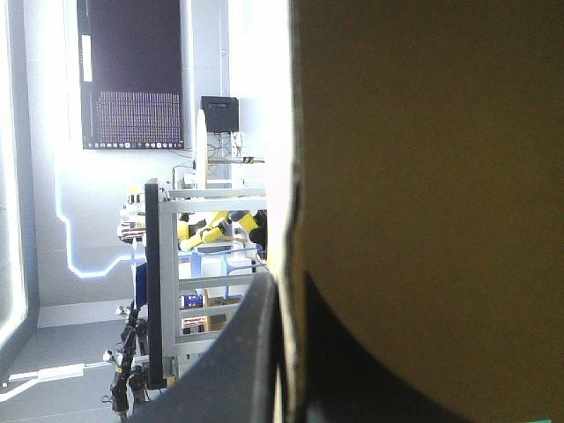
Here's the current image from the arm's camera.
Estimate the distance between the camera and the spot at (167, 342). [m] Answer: 1.71 m
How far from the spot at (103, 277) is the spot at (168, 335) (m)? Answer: 5.01 m
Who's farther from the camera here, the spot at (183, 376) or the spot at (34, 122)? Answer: the spot at (34, 122)
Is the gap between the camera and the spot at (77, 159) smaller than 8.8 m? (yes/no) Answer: yes
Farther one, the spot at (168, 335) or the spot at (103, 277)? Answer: the spot at (103, 277)
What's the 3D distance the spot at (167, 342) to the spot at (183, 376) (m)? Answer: 1.79 m
